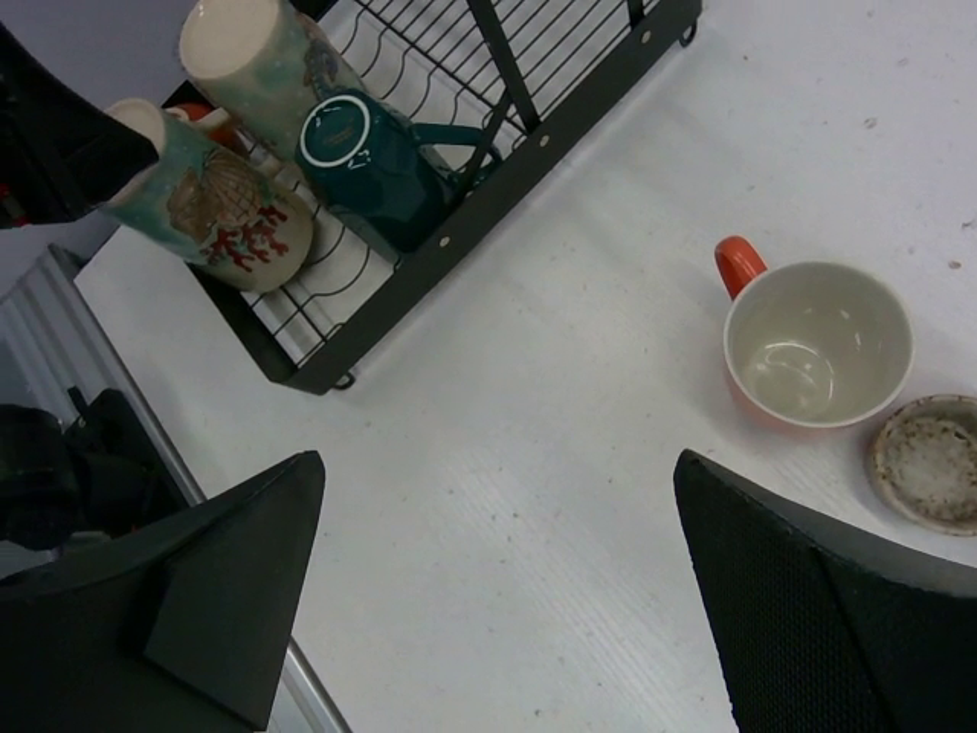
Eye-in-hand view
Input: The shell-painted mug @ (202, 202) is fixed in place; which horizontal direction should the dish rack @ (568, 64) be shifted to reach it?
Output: left
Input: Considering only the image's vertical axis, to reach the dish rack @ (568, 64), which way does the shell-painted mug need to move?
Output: up
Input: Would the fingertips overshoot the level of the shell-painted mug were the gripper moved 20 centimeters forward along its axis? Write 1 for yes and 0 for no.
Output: 0
